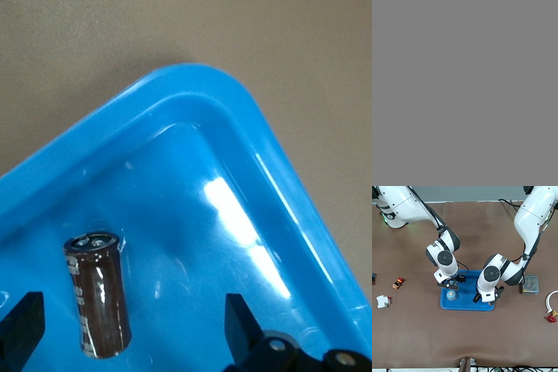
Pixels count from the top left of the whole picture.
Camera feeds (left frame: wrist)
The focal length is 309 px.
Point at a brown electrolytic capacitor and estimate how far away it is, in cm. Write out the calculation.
Location: (97, 295)
Edge pixels: (91, 232), (113, 356)
Span in pixels = √((113 - 91)² + (356 - 232)²) = 126 px
Real span ≈ 6.7 cm
Distance = focal length × real span / span in pixels = 309 × 6.7 / 126 = 16.4 cm
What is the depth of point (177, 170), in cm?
17.0
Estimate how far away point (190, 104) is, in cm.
14.2
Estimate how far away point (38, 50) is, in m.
0.157
